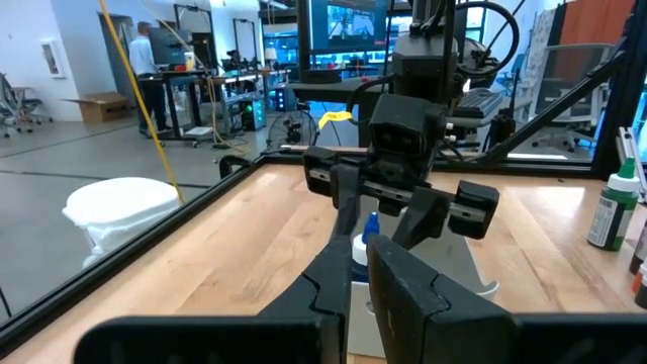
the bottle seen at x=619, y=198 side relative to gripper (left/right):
right
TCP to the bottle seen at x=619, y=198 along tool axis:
269 mm
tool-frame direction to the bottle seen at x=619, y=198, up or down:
down
